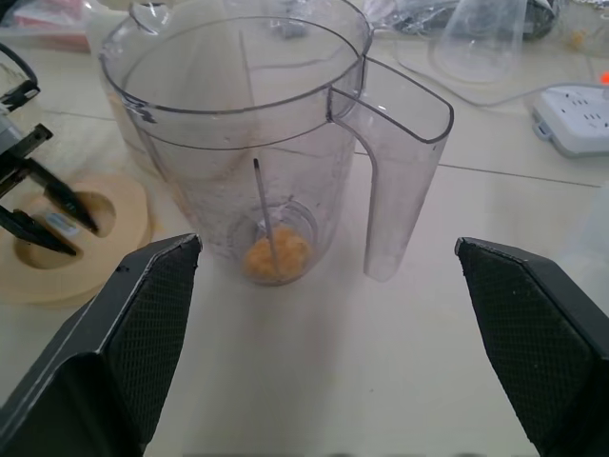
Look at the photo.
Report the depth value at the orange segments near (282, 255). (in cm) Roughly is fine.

26

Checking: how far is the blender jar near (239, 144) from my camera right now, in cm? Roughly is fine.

16

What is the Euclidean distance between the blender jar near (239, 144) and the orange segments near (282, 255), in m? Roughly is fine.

0.12

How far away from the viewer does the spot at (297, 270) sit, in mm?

274

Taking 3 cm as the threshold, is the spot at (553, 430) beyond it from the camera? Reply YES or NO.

YES.

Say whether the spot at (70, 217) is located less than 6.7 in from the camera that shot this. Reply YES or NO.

NO.

